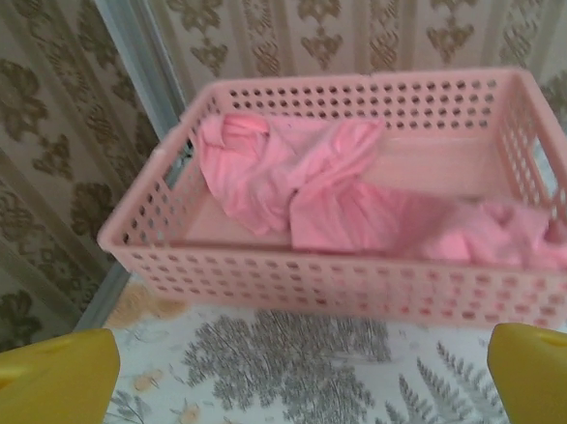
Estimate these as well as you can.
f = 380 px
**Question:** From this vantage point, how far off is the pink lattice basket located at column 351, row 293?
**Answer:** about 10 inches

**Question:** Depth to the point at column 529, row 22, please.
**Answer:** about 15 inches

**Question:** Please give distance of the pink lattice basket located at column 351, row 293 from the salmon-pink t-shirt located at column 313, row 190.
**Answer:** about 4 inches

